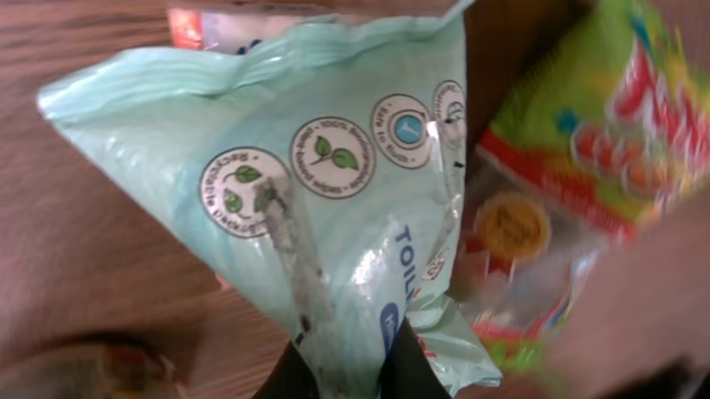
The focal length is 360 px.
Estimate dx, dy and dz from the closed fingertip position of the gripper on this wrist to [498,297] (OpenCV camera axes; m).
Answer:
(0.056, 0.004, 0.044)

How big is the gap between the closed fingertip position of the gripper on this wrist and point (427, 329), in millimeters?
32

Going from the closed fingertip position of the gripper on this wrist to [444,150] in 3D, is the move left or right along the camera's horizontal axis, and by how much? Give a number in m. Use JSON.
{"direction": "right", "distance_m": 0.022}

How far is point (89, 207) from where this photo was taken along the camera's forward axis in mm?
104

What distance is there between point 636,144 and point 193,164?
0.421 ft

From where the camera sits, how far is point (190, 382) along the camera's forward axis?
148 millimetres

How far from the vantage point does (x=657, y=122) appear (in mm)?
111

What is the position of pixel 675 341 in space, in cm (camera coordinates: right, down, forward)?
(29.6, 13.2, 33.1)

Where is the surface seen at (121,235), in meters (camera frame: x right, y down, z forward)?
(-0.073, 0.011, 0.111)

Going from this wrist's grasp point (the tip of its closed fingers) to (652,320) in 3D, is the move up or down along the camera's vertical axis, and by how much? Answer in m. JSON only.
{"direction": "down", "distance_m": 0.064}

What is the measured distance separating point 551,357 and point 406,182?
24.6 cm

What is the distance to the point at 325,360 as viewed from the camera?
6.6 centimetres

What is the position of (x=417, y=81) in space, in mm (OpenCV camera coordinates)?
(15, -29, 89)

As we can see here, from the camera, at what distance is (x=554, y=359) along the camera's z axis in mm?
258

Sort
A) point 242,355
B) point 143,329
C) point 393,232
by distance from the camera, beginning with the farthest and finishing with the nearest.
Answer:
point 242,355
point 143,329
point 393,232

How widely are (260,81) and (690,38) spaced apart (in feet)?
0.627

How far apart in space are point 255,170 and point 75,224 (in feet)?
0.230

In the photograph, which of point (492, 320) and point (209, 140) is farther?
point (492, 320)

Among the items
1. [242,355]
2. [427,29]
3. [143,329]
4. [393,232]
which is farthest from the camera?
[242,355]

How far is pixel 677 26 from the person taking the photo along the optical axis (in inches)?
6.02

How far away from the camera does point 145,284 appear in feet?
0.398

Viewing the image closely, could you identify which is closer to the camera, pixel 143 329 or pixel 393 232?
pixel 393 232

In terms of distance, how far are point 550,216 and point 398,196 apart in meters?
0.075

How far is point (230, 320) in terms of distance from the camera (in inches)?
5.54

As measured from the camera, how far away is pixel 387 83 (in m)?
0.086

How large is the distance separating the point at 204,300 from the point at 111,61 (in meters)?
0.085

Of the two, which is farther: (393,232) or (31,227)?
(31,227)
